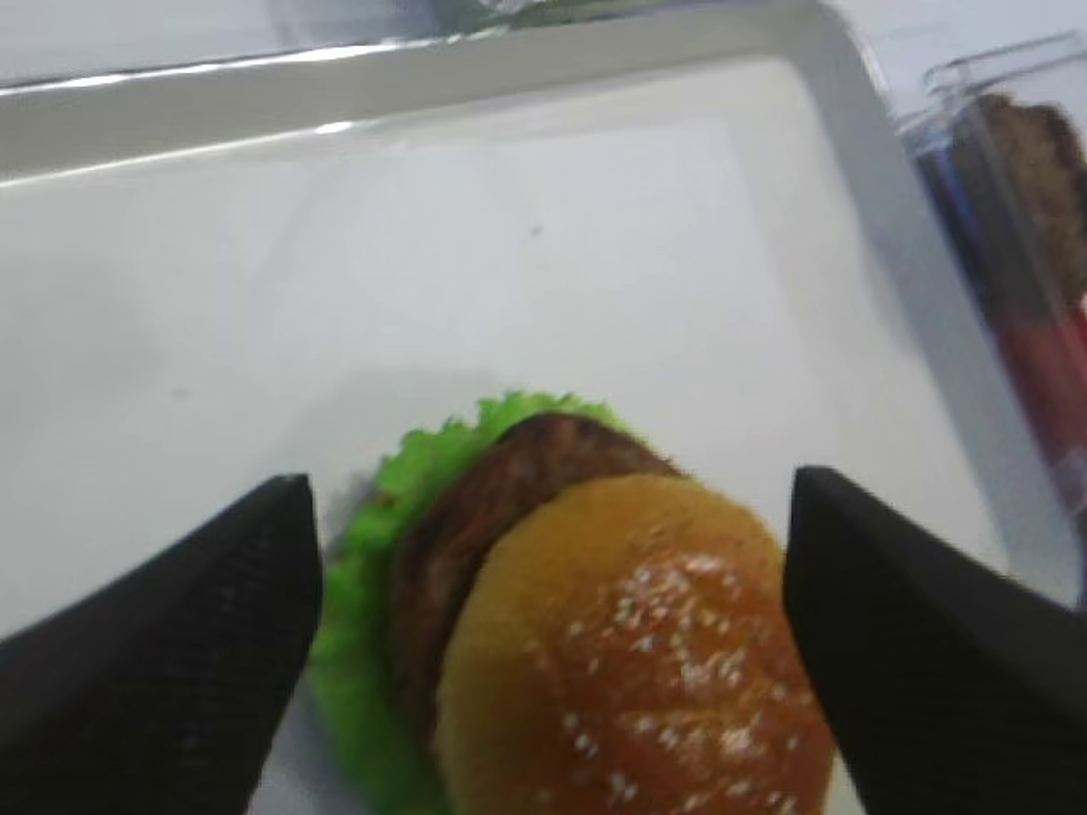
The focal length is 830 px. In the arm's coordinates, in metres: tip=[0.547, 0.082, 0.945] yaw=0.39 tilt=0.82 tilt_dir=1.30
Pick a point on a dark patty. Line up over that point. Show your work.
Dark patty: pixel (493, 493)
Going straight down, the gripper lands at: (365, 565)
Gap right in the image: about 0.021 m
Gap up in the image: about 0.015 m
Image right, in the arm's axes = (cos(yaw), sin(yaw)) = (cos(0.39), sin(0.39)) = (0.925, 0.380)
Image up, in the arm's axes = (-sin(yaw), cos(yaw)) = (-0.380, 0.925)
Move = gap right * image right + gap up * image up = 0.021 * (0.925, 0.380) + 0.015 * (-0.380, 0.925) = (0.014, 0.022) m
Goal = tip + move = (0.547, 0.082) + (0.014, 0.022) = (0.561, 0.104) m
Distance to move = sqrt(0.014^2 + 0.022^2) = 0.026 m
Lined up before the move (within 0.02 m)? 0.026 >= 0.02, so no
